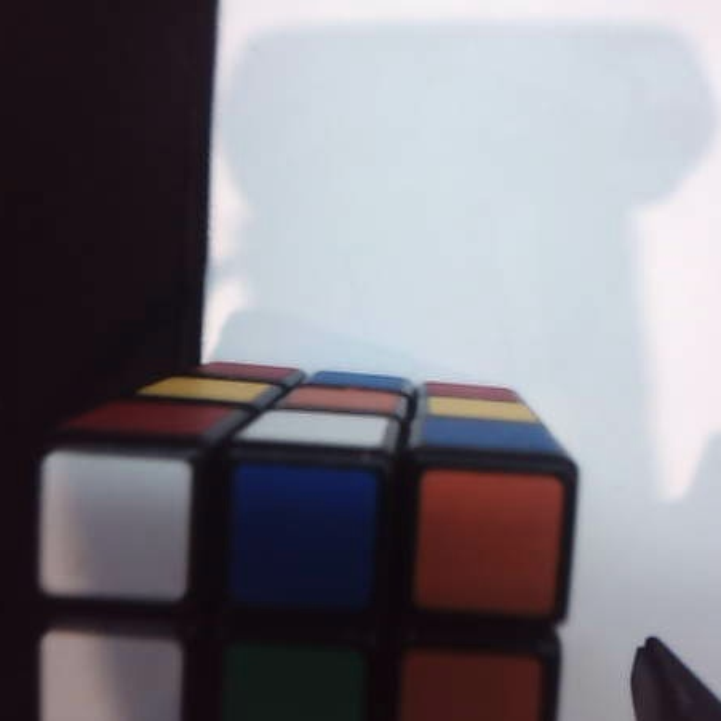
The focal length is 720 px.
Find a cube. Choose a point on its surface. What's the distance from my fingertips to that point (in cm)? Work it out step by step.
Where the fingertips would meet: at (368, 664), depth ~ 9.6 cm
Cube: at (310, 472), depth ~ 7.7 cm
Forward = object depth - fingertip depth = 7.7 - 9.6 = -1.9 cm
Right of the fingertips ~ -0.4 cm
Down from the fingertips ~ -2.8 cm
Total distance = sqrt(forward**2 + right**2 + down**2) = sqrt((-1.9)**2 + (-0.4)**2 + (-2.8)**2) = 3.4 cm
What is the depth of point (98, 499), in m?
0.077
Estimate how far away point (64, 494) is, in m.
0.076
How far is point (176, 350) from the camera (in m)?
0.130
